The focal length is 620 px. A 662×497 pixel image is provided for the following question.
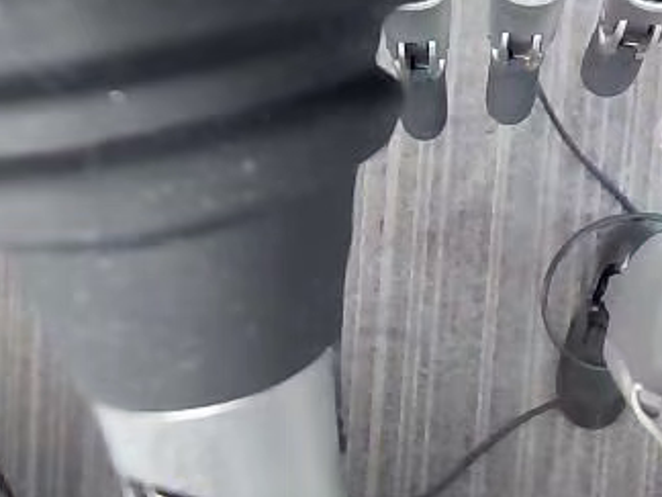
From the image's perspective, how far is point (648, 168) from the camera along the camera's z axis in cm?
57.6

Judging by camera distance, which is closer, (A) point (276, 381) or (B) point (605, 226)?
(A) point (276, 381)

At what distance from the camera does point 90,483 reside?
0.769 meters

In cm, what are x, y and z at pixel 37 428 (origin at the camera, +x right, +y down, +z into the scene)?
(-35.0, 21.7, 78.7)

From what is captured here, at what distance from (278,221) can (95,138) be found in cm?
1.6

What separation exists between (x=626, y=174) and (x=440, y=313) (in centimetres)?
23.0

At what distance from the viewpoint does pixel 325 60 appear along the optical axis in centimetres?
5.5

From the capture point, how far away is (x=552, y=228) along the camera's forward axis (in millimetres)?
602

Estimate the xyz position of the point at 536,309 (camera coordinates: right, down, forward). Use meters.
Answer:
(0.208, 0.062, 0.610)

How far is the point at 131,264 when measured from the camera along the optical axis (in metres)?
0.052

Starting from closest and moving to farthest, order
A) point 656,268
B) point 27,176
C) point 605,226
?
point 27,176 → point 656,268 → point 605,226

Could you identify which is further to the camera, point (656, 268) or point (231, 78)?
point (656, 268)

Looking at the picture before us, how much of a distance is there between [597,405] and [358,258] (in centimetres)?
28.1

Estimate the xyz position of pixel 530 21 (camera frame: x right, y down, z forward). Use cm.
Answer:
(5.3, -6.1, 16.1)

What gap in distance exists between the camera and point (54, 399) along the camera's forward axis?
2.547 feet

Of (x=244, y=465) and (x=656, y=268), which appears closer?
(x=244, y=465)

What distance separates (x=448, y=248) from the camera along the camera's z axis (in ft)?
2.076

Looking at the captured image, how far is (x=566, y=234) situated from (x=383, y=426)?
0.919 feet

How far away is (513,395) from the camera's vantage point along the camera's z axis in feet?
2.046

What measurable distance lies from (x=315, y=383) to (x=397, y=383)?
61.3cm

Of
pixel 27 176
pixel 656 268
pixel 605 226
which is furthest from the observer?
pixel 605 226

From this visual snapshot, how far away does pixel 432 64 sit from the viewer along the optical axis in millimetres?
179
